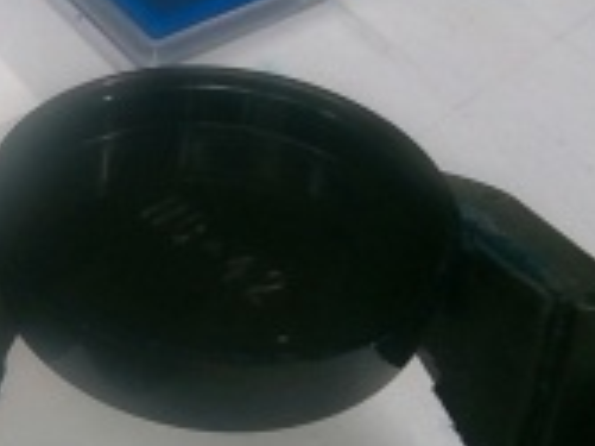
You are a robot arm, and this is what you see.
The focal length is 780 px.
Input: Which one's further back, point x=557, y=144 or point x=557, y=340?
Output: point x=557, y=144
Input: What's the distance from my viewpoint to the black round cap at x=215, y=247 in inches? No need to be exact. Number only.
Output: 3
Input: For this image, determine the depth of point x=229, y=87. Give it in inches. No need to be exact. Number only.
Output: 4
Input: depth from camera for point x=261, y=87
Give it in inches. No need to be exact. Number only.
Output: 4
Input: How far is point x=500, y=215 from where the picture was taken in inches? No need to be exact. Number only.
Output: 4
Input: Given 4.7 inches, is point x=83, y=269 nearer the camera than that?
Output: Yes
